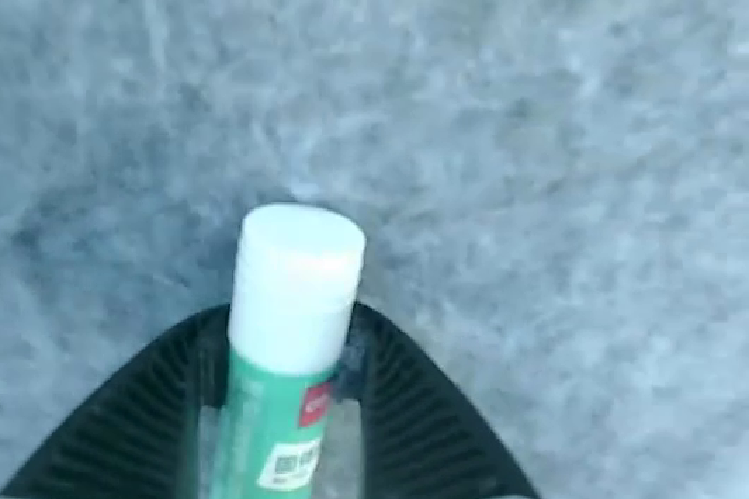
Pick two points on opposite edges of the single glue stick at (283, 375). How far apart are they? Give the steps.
Physical span ≈ 1.7 cm
Endpoints: (229, 368), (330, 381)
Apparent span = √((330 − 229)² + (381 − 368)²) = 102 px
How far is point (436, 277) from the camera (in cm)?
11.8
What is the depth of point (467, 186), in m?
0.109
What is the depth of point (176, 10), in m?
0.091
